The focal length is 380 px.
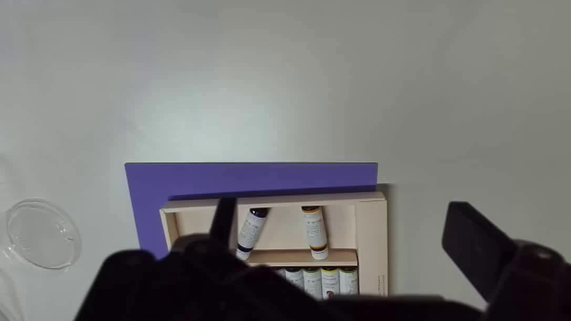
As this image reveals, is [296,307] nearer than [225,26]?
Yes

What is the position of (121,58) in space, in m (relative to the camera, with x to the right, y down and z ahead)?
(-0.198, -0.123, 0.461)

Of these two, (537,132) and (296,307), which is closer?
(296,307)

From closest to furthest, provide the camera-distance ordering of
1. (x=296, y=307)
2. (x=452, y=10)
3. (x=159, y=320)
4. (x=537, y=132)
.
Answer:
(x=296, y=307) → (x=159, y=320) → (x=452, y=10) → (x=537, y=132)

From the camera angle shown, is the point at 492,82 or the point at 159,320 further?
the point at 492,82

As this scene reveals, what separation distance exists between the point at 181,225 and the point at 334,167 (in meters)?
0.226

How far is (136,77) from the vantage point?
0.467m

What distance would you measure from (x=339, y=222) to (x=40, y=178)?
0.418 m

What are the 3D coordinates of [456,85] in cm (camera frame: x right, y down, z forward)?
(19.1, -8.4, 44.0)

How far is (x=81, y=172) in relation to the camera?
518 millimetres

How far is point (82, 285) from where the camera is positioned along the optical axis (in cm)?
58.5

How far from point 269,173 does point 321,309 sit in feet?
1.345

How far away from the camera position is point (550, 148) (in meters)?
0.455

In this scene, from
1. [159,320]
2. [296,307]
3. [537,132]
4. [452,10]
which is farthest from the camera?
[537,132]

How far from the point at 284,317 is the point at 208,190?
0.439 metres

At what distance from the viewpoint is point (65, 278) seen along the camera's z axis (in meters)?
0.582

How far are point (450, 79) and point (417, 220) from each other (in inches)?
7.01

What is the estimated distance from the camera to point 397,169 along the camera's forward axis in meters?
0.477

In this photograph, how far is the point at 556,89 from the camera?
434mm

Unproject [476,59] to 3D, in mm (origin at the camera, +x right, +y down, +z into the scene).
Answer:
(208, -110, 429)

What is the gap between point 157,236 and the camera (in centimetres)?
54.0

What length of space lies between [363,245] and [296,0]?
0.300 m

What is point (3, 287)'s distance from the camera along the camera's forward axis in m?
0.601
